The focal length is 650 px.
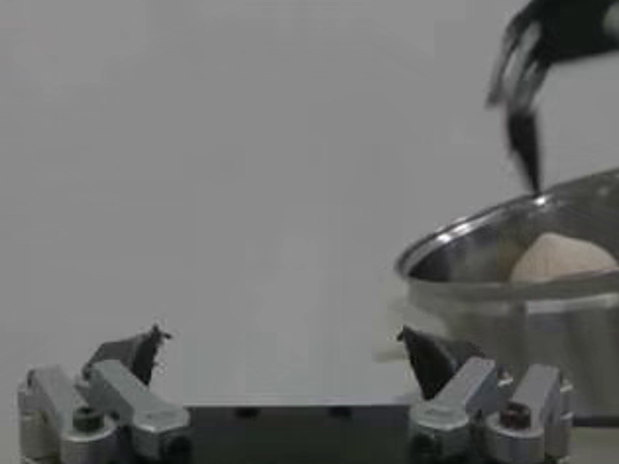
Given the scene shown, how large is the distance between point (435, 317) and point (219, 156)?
1.263 ft

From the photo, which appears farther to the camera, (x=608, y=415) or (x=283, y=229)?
(x=283, y=229)

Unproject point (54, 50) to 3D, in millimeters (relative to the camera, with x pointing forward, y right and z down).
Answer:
(649, -268, -190)

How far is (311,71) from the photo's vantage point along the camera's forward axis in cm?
70.2

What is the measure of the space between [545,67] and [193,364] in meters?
0.475

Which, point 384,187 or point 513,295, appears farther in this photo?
point 384,187

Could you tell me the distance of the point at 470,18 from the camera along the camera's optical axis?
73.8 cm

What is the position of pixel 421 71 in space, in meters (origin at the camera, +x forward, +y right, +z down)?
(0.733, 0.124, -0.179)

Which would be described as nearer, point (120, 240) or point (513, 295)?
point (513, 295)

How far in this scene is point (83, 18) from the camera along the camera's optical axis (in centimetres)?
65.1

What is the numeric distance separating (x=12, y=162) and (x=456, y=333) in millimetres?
507

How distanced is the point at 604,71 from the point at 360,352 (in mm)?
433

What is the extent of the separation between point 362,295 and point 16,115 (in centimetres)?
42.2

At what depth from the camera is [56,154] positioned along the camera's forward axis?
66.1 centimetres

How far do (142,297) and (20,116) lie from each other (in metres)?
0.231

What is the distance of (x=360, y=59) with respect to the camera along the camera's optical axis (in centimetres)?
71.5

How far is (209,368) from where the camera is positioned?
715 mm

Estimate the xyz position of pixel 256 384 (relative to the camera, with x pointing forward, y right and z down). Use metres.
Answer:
(0.727, -0.061, 0.168)

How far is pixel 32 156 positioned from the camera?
0.657 meters

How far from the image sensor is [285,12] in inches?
27.17

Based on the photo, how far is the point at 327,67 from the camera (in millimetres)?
706
